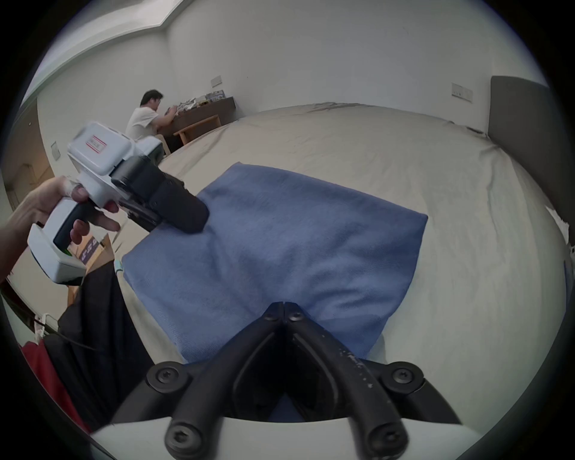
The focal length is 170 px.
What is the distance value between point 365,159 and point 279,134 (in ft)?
1.086

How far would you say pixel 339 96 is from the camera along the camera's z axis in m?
0.980

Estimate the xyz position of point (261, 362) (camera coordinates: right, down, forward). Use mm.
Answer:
(-12, 59, 60)

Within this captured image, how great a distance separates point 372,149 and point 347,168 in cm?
11.1

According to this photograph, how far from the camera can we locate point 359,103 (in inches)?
37.29

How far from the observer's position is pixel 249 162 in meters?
0.344

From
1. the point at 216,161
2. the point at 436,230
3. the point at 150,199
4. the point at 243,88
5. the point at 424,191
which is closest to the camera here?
the point at 150,199

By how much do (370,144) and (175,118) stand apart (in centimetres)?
168.3

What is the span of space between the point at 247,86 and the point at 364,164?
166.7 centimetres

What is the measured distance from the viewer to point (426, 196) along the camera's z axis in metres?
0.175

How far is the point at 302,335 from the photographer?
69 mm

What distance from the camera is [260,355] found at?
0.060 metres

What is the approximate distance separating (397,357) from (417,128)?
0.689m

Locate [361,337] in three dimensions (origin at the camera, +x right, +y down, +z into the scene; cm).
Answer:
(4.6, 6.7, 8.6)

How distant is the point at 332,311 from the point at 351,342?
2.4 cm

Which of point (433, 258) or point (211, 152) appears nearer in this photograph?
point (433, 258)

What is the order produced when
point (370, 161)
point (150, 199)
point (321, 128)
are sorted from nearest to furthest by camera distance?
point (150, 199) → point (370, 161) → point (321, 128)

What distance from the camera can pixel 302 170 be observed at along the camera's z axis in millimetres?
269

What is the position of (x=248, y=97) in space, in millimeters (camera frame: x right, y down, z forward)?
(-385, -1302, 1298)

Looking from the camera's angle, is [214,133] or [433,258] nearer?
[433,258]

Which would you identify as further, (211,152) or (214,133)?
(214,133)

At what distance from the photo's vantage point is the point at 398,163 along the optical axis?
0.243 meters

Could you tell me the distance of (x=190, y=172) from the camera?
396 millimetres
